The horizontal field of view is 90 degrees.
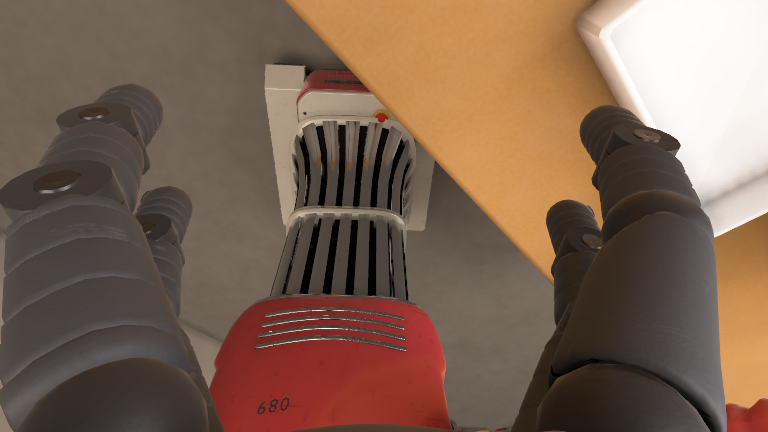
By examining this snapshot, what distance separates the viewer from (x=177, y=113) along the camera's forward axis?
1200 mm

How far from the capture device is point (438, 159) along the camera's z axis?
462mm

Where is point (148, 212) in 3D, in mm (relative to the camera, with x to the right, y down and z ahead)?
(-77, -1, 126)

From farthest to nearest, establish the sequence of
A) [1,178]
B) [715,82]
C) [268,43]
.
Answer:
[1,178]
[268,43]
[715,82]

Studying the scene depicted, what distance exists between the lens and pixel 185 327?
1.825 metres

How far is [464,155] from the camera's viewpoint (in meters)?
0.458

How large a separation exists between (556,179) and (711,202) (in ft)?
0.664

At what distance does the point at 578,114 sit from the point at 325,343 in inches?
16.44

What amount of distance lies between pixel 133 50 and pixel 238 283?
95.4cm

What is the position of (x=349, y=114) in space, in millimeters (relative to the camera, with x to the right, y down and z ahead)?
(-85, -251, 959)

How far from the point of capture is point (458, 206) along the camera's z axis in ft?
4.696

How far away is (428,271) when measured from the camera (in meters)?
1.637

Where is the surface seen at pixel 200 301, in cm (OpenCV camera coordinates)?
(-82.0, 38.2, 173.4)

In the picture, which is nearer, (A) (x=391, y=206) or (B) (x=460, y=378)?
(A) (x=391, y=206)

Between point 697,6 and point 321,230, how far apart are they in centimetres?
61.8

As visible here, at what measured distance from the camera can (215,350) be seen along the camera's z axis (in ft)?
6.155

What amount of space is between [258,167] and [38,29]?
66.9 cm

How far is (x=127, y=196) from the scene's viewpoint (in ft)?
0.271

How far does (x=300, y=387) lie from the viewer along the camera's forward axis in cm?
46.8

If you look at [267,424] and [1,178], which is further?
[1,178]

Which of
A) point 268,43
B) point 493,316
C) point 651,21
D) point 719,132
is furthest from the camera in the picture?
point 493,316

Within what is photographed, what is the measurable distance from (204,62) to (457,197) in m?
0.914

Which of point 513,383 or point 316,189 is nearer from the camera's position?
point 316,189
